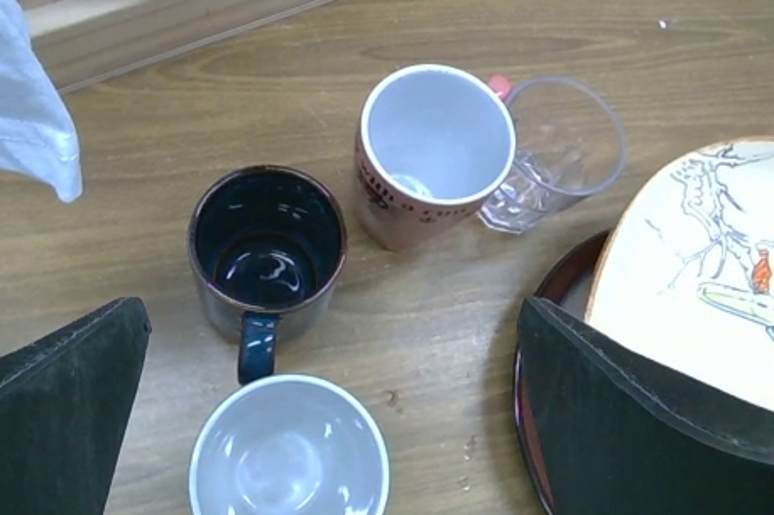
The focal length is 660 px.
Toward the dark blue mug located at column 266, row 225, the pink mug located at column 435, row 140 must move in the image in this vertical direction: down.
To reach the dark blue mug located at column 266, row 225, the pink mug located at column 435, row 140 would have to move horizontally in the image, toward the left.
